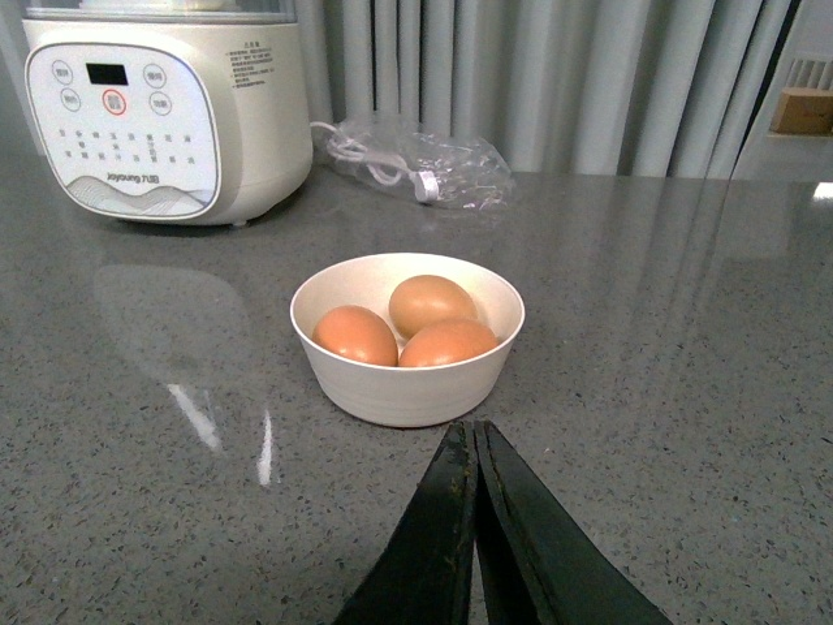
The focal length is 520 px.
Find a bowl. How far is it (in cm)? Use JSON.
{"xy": [385, 396], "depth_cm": 23.5}
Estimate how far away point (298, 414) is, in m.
0.264
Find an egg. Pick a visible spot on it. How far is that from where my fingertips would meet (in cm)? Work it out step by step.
Where the fingertips would meet: at (458, 435), depth ≈ 10.0 cm
Egg: at (354, 332), depth ≈ 25.4 cm
Ahead = object depth − fingertip depth = 25.4 − 10.0 = 15.4 cm
Right of the fingertips ≈ -3.9 cm
Down from the fingertips ≈ -1.6 cm
Distance = √(ahead² + right² + down²) = √(15.4² + (-3.9)² + (-1.6)²) = 16.0 cm
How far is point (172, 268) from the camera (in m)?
0.408
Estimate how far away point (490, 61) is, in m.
0.627
